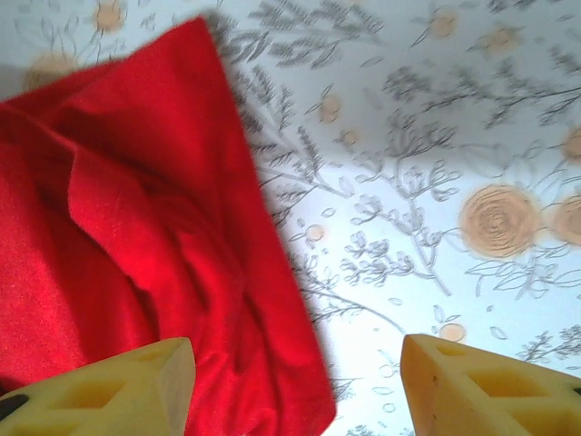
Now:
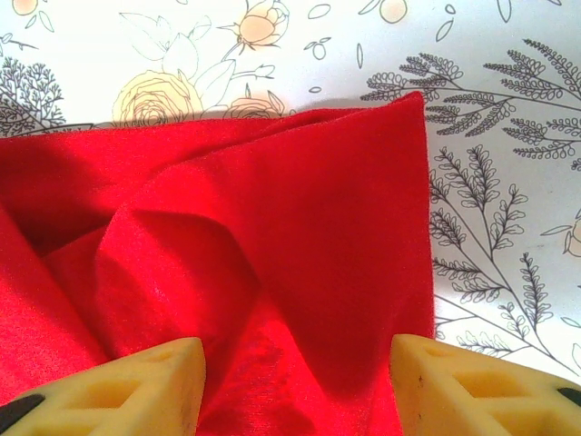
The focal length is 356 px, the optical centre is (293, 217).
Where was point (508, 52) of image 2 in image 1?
[260, 4]
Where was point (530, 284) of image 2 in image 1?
[306, 146]
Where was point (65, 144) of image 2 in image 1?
out of view
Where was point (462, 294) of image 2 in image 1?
[269, 162]
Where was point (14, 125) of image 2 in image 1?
out of view
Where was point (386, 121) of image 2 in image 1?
[187, 57]
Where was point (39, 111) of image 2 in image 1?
out of view
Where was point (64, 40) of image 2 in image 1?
out of view
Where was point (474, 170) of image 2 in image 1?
[257, 81]
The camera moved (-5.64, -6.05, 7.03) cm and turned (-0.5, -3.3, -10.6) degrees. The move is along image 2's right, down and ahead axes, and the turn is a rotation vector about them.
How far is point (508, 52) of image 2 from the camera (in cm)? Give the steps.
Match in image 1: (260, 4)
Lens distortion: small
Corrected for the turn = (260, 4) rotated by (0.5, 3.3, 10.6) degrees = (321, -1)
Parallax in x = 321 - 508 = -187 px
Pixels from centre = 321 - 293 = 28 px
Depth = (focal length * move right - pixels from centre * move ahead) / parallax = (356 * (-5.64) - 28 * 7.03) / (-187) = (-2007.84 - 196.84) / (-187) = -2204.68 / (-187) = 11.8 cm
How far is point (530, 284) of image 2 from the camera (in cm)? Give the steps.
Match in image 1: (306, 146)
Lens distortion: small
Corrected for the turn = (306, 146) rotated by (0.5, 3.3, 10.6) degrees = (340, 148)
Parallax in x = 340 - 530 = -190 px
Pixels from centre = 340 - 293 = 47 px
Depth = (focal length * move right - pixels from centre * move ahead) / parallax = (356 * (-5.64) - 47 * 7.03) / (-190) = (-2007.84 - 330.41) / (-190) = -2338.25 / (-190) = 12.3 cm
